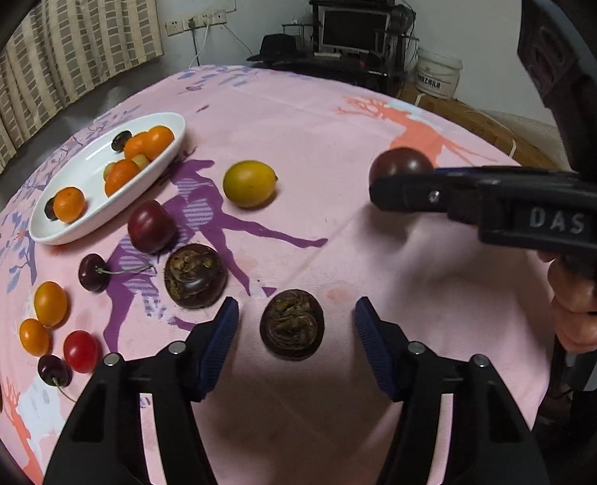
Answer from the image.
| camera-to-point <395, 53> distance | 86.4 centimetres |
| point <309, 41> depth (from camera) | 110.5 centimetres |
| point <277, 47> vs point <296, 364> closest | Point <296, 364> |
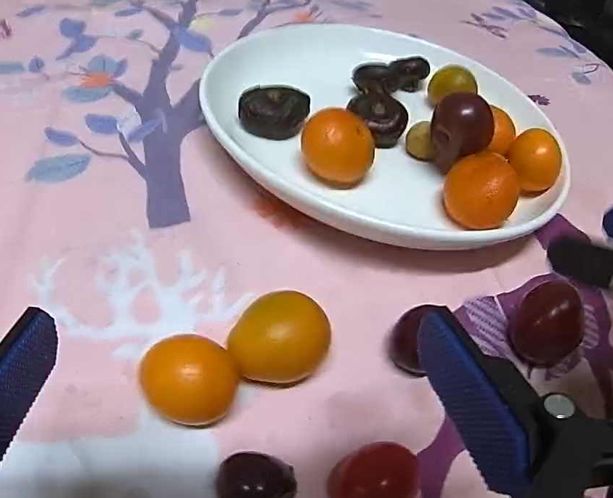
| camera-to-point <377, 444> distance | 14.9 centimetres |
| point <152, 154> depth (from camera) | 25.6 centimetres |
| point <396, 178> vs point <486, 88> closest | Point <396, 178> |
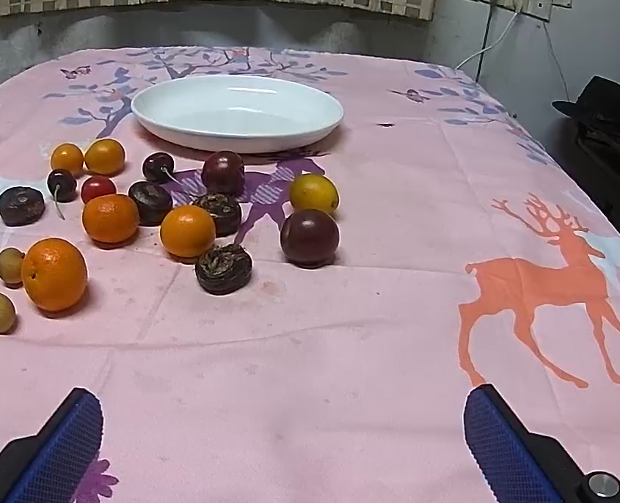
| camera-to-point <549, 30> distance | 118.9 centimetres |
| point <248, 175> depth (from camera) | 41.9 centimetres |
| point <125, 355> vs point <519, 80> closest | Point <125, 355> |
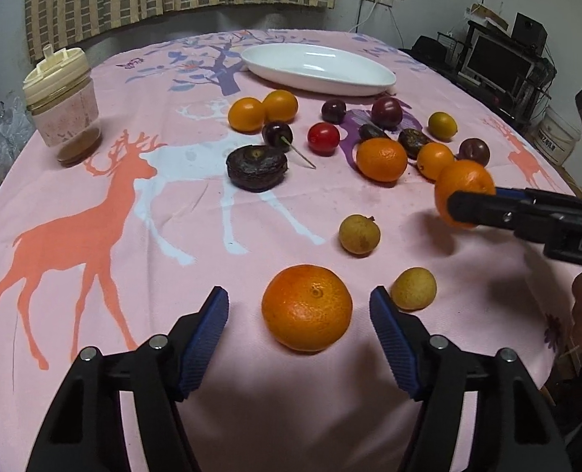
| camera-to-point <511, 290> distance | 13.6 centimetres |
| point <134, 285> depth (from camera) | 13.2 centimetres |
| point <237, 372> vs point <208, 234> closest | Point <237, 372> |
